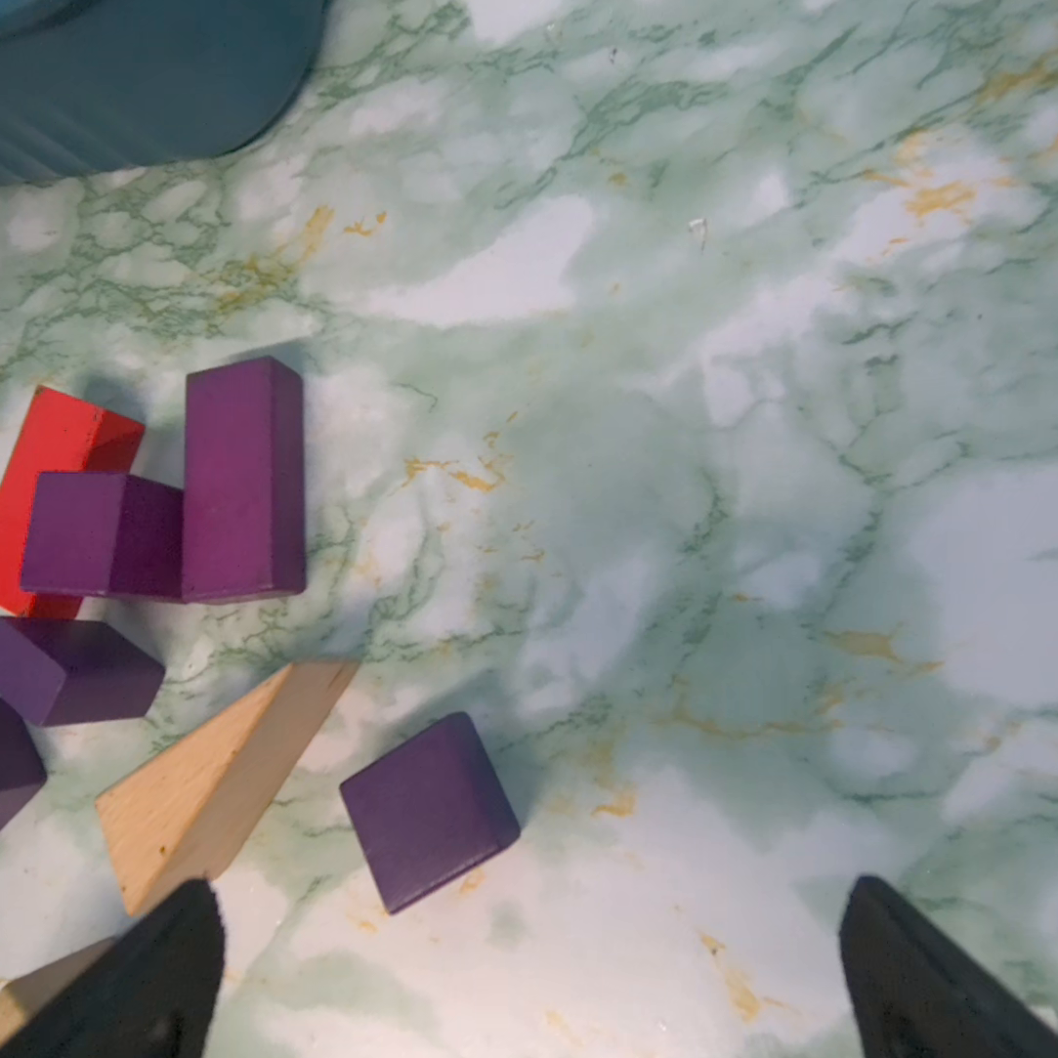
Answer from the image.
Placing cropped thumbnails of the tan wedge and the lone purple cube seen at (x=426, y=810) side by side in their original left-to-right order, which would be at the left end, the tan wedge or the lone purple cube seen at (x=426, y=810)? the tan wedge
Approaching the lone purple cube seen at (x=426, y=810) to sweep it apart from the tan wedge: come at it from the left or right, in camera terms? left
